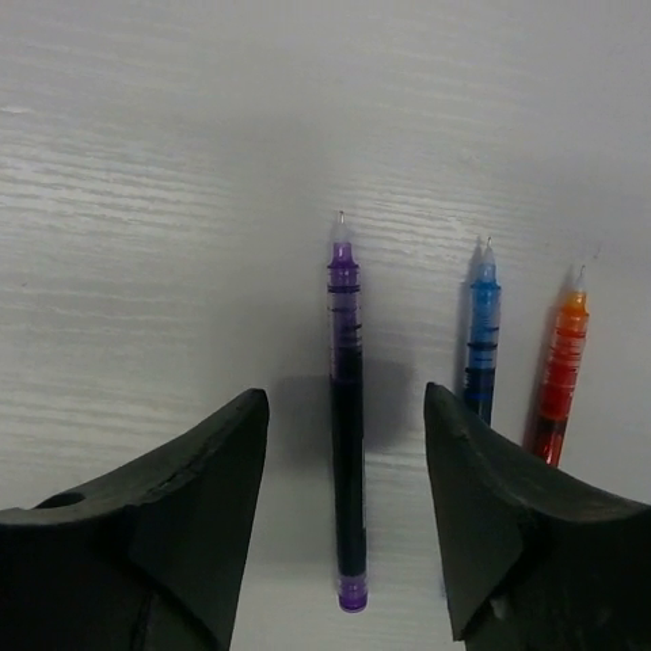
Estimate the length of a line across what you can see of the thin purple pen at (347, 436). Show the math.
True span ≈ 12.5 cm
Edges: (342, 212), (352, 612)
Apparent span = sqrt((352 - 342)^2 + (612 - 212)^2) = 400 px
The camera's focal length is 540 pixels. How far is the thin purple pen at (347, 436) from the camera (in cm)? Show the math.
Distance from the camera = focal length * true span / apparent span = 540 * 12.5 / 400 = 16.9 cm
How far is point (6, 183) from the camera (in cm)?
13.4
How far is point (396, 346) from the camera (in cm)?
15.8
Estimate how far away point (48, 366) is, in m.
0.144
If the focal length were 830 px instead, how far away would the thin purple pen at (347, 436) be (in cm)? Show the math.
Distance from the camera = focal length * true span / apparent span = 830 * 12.5 / 400 = 25.9 cm
